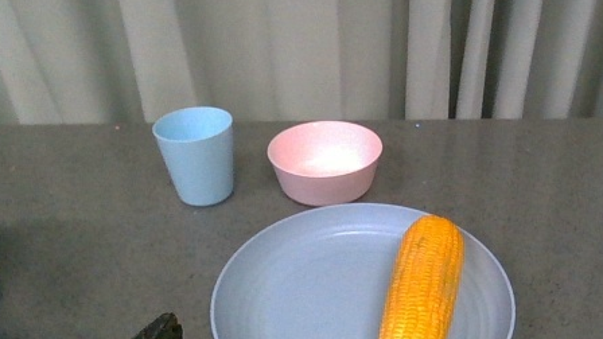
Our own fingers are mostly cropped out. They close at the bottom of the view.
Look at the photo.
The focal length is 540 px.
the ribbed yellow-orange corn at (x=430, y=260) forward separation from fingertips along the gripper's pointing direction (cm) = 25.0
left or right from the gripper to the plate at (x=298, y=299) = left
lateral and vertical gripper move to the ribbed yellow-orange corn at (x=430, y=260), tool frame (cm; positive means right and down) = 4.5, 16.6
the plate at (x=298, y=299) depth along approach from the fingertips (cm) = 25.8
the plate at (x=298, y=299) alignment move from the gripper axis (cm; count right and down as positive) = -5.6, 21.1
